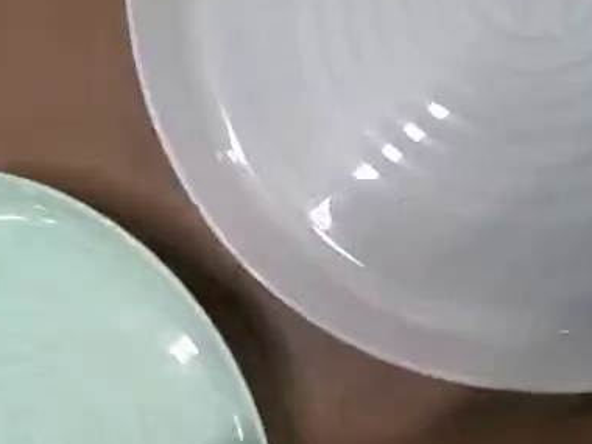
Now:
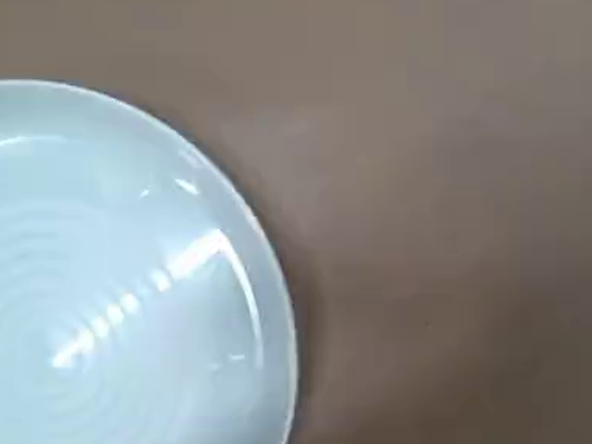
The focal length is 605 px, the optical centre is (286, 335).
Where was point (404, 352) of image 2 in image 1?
out of view
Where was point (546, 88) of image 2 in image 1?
out of view
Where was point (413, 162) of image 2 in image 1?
out of view
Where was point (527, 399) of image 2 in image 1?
out of view
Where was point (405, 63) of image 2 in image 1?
out of view
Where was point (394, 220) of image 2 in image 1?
out of view
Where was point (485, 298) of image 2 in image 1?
out of view
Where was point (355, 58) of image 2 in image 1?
out of view
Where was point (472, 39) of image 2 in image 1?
out of view
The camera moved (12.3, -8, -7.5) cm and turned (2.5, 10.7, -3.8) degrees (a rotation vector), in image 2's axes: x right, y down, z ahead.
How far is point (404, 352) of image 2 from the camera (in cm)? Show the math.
Same point in image 1: out of view, so can't triangulate
Depth ~ 21.3 cm
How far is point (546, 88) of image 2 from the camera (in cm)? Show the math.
Same point in image 1: out of view, so can't triangulate
Depth ~ 19.9 cm
